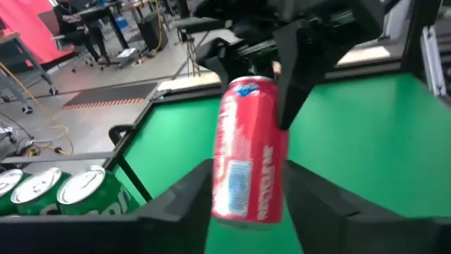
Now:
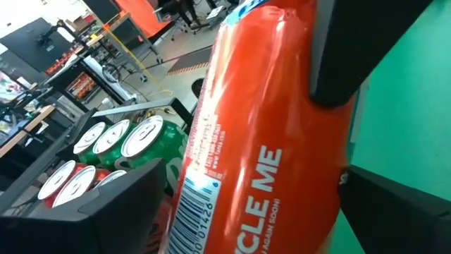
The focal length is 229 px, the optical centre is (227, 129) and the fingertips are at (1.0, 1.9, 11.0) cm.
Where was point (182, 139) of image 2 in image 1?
[121, 186]
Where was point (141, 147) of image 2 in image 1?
[82, 194]
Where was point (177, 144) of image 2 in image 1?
[116, 191]
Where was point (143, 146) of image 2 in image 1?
[85, 193]
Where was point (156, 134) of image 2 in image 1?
[100, 182]
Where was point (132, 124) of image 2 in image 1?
[63, 172]
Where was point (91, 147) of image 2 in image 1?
[9, 196]
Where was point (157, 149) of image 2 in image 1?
[98, 197]
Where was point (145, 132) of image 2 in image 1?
[86, 181]
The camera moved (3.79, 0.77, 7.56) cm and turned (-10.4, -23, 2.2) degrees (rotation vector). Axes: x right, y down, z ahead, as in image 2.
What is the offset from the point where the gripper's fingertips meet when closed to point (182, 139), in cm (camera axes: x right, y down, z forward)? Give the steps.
Match in image 1: (121, 186)
Lens distortion: small
Corrected for the turn = (121, 186) rotated by (10.4, 23, -2.2) degrees = (222, 142)
Shift in x = 222 - 182 = 40 px
Pixels from centre = 222 - 227 = -5 px
Depth = (focal length * move right - pixels from centre * move ahead) / shift = (229 * 3.79 - (-5) * 7.56) / 40 = (867.91 - (-37.8)) / 40 = 905.71 / 40 = 22.6 cm
Right of the camera = (x - centre x) * depth / focal length = (182 - 227) * 22.6 / 229 = -4.4 cm
Down from the camera = (y - centre y) * depth / focal length = (139 - 129) * 22.6 / 229 = 1.0 cm
Offset = (right, down, depth) - fingertips = (-4.4, 1.0, 22.6) - (1.0, 1.9, 11.0) = (-5.4, -0.9, 11.6) cm
If I closed now, would that point be between the fingertips? no
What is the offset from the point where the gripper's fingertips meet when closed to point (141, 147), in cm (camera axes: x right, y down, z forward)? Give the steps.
Match in image 1: (82, 194)
Lens distortion: small
Corrected for the turn = (82, 194) rotated by (10.4, 23, -2.2) degrees = (193, 147)
Shift in x = 193 - 141 = 52 px
Pixels from centre = 193 - 227 = -34 px
Depth = (focal length * move right - pixels from centre * move ahead) / shift = (229 * 3.79 - (-34) * 7.56) / 52 = (867.91 - (-257.04)) / 52 = 1124.95 / 52 = 21.6 cm
Right of the camera = (x - centre x) * depth / focal length = (141 - 227) * 21.6 / 229 = -8.1 cm
Down from the camera = (y - centre y) * depth / focal length = (147 - 129) * 21.6 / 229 = 1.7 cm
Offset = (right, down, depth) - fingertips = (-8.1, 1.7, 21.6) - (1.0, 1.9, 11.0) = (-9.1, -0.2, 10.6) cm
If I closed now, would that point be between the fingertips? no
